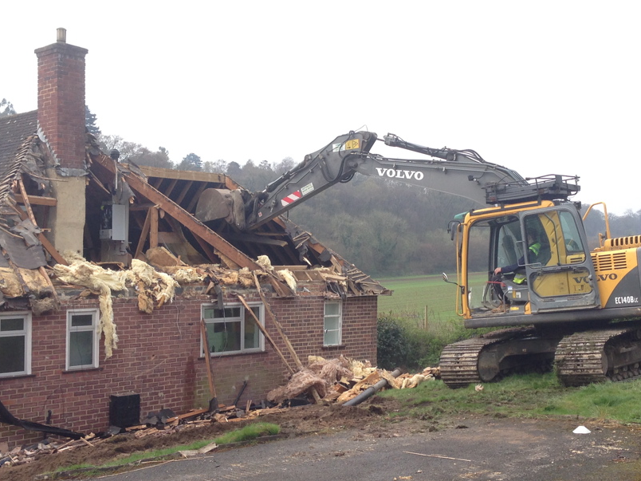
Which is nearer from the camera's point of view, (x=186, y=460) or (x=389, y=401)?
(x=186, y=460)

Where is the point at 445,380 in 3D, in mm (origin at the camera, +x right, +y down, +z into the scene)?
(2249, 2514, 13461)

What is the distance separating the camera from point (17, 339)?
42.1ft

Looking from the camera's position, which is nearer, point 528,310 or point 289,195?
point 528,310

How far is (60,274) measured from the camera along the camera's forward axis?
44.6 feet

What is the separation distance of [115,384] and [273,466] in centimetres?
622

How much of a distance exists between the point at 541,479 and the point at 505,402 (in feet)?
14.5

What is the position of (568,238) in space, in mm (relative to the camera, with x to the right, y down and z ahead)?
(4142, -27, 12443)

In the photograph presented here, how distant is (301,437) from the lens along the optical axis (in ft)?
35.0

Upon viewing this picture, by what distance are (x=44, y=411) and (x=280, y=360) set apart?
220 inches

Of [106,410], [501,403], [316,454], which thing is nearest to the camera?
[316,454]

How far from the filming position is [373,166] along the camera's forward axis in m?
15.2

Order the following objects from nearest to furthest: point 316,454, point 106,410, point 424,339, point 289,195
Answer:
point 316,454 → point 106,410 → point 289,195 → point 424,339

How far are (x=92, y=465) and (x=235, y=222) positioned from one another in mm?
8796

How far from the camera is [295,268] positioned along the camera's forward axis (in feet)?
59.3

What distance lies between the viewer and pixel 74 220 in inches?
594

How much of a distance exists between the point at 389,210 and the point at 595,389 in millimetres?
44701

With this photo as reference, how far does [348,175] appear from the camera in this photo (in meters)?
15.9

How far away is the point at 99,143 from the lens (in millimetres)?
16375

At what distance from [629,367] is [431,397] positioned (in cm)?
352

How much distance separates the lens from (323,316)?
705 inches

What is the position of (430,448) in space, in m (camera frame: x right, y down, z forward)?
(1.34, 2.54, 9.11)

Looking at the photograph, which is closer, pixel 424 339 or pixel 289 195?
pixel 289 195
